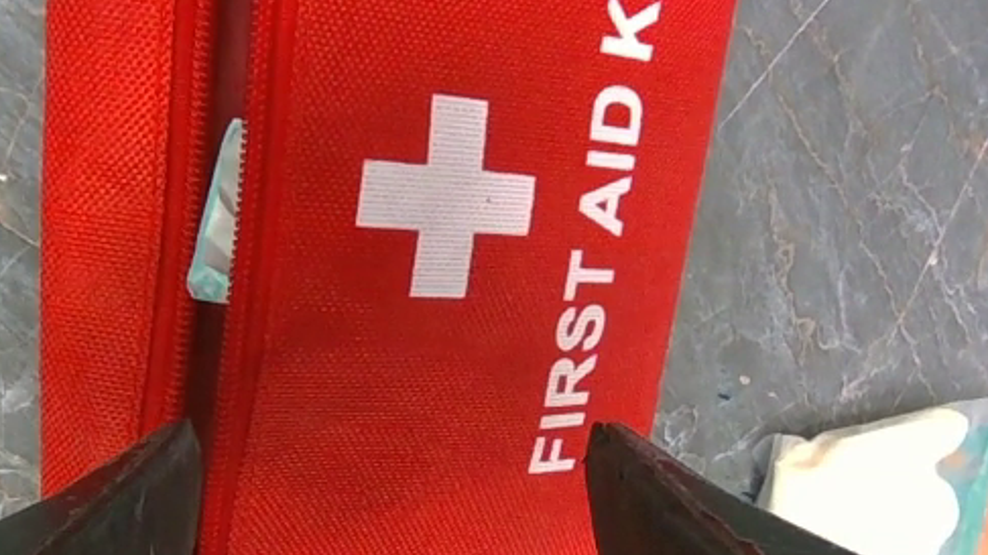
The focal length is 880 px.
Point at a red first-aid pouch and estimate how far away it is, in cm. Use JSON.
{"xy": [450, 11], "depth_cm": 14.9}
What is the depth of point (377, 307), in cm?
16.0
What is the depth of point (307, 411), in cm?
16.3
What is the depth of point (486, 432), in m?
0.181
